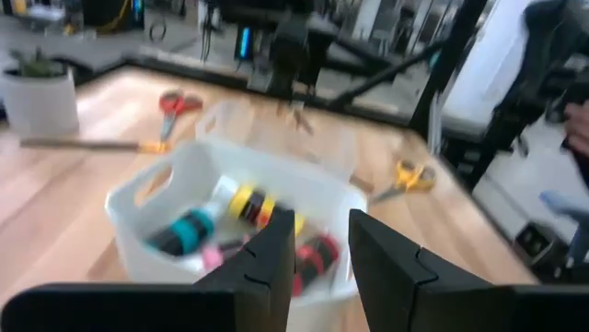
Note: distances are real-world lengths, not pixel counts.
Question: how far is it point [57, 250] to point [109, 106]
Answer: Roughly 329 mm.

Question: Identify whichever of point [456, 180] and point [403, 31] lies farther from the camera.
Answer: Point [403, 31].

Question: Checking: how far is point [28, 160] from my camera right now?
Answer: Roughly 348 mm.

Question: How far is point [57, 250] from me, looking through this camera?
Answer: Roughly 259 mm.

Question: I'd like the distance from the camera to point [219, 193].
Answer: Roughly 309 mm.

